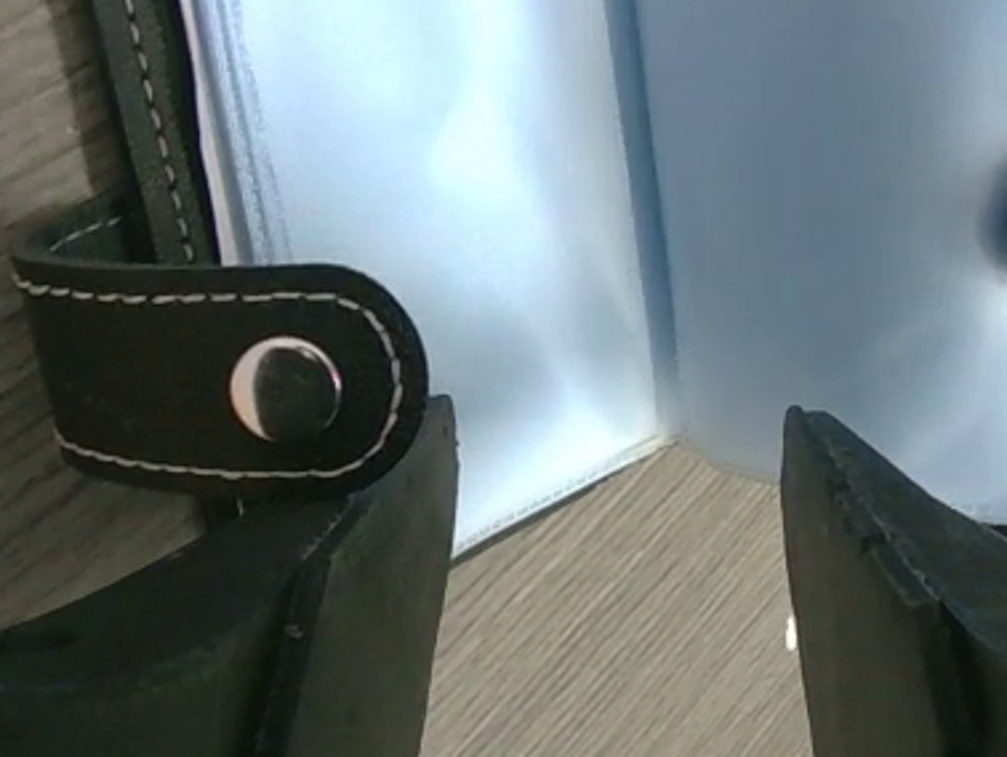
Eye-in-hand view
Q: What's the depth of the black strap at x=235, y=374 in this frame?
Options: 2.4 inches | 4.1 inches | 1.5 inches | 6.8 inches
A: 4.1 inches
Q: I'd like the real length of the black strap at x=235, y=374, please.
Options: 2.2 inches | 1.5 inches
A: 1.5 inches
Q: How far is the black strap at x=235, y=374 away from the black card holder at x=134, y=441?
Options: 1.2 inches | 0.5 inches
A: 0.5 inches
